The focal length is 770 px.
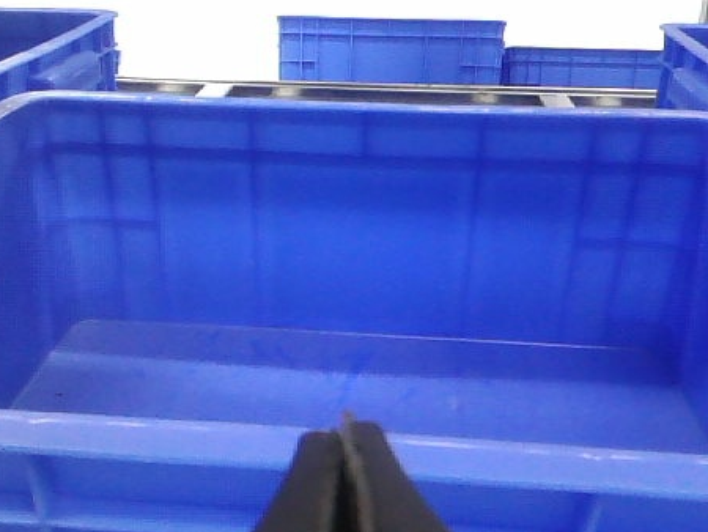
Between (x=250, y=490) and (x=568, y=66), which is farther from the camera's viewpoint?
(x=568, y=66)

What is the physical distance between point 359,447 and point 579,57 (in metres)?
1.832

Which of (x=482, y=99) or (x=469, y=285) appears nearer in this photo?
(x=469, y=285)

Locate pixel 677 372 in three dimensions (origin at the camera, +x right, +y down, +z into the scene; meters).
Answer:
(0.200, 0.066, 0.490)

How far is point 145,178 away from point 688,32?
55.2 centimetres

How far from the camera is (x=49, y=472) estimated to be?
0.640 feet

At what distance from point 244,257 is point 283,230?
0.034 meters

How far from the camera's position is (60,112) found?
1.553 ft

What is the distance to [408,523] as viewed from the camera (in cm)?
8.5

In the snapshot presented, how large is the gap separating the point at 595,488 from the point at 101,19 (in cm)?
69.8

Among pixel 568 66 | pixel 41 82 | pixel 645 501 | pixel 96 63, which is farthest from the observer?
pixel 568 66

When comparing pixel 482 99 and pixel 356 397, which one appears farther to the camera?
pixel 482 99

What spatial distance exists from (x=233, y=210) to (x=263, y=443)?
0.321m

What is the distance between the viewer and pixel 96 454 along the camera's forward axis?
0.185 metres

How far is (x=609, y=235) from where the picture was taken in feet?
1.605

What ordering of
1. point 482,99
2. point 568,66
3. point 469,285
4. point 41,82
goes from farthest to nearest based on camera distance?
point 568,66 → point 482,99 → point 41,82 → point 469,285

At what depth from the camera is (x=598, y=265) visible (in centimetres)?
49.8

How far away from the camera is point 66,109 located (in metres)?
0.473

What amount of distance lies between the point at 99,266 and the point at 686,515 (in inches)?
16.48

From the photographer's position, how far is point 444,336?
0.526m

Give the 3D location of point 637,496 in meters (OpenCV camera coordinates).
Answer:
(0.066, 0.054, 0.183)

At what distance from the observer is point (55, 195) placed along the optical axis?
1.608ft

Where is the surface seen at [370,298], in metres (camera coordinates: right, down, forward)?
(0.011, 0.022, 0.517)
